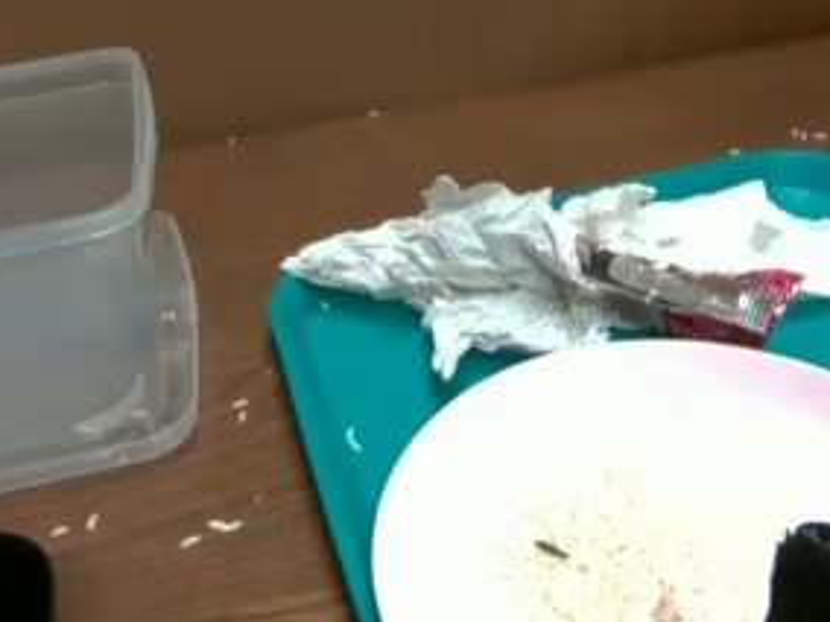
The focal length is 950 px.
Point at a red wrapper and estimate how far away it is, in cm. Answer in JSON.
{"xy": [691, 305], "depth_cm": 34.9}
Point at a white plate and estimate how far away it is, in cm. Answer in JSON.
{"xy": [732, 416], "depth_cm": 32.3}
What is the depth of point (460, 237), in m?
0.406
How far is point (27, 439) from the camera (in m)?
0.362
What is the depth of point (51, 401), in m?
0.356
